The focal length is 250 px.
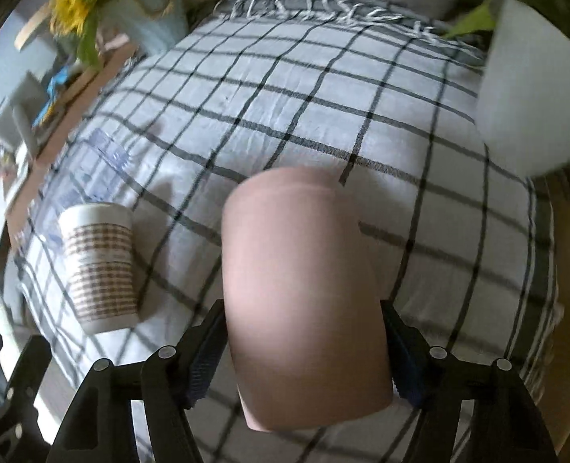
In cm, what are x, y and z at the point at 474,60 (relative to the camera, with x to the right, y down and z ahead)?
(24.5, -23.4, 19.3)

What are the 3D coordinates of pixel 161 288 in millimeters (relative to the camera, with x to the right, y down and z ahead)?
(-100, 45, 178)

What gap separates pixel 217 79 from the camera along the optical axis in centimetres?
25.0

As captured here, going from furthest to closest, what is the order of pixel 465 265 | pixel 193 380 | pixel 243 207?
pixel 465 265, pixel 243 207, pixel 193 380

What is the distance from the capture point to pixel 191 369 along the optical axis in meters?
0.07

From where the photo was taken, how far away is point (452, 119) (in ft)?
0.61

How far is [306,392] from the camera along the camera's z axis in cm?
7.4

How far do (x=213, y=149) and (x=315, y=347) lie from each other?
0.19m

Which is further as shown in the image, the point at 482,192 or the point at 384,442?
the point at 482,192

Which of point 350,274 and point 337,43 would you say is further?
point 337,43

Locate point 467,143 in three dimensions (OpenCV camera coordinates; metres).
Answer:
(0.171, -0.086, 0.176)

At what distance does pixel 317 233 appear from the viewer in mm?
99

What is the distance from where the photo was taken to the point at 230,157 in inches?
8.07

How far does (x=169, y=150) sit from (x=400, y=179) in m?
0.21

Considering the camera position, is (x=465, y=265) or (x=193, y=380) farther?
(x=465, y=265)

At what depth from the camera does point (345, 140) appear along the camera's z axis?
7.60 inches

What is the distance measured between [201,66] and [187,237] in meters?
0.25

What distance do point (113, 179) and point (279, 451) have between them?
306 millimetres

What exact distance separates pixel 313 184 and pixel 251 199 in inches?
1.16

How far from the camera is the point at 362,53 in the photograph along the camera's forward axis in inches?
9.11

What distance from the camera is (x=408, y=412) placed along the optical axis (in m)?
0.12

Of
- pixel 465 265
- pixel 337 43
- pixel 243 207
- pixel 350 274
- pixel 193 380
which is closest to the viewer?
pixel 193 380

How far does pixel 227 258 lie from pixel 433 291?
0.14 metres
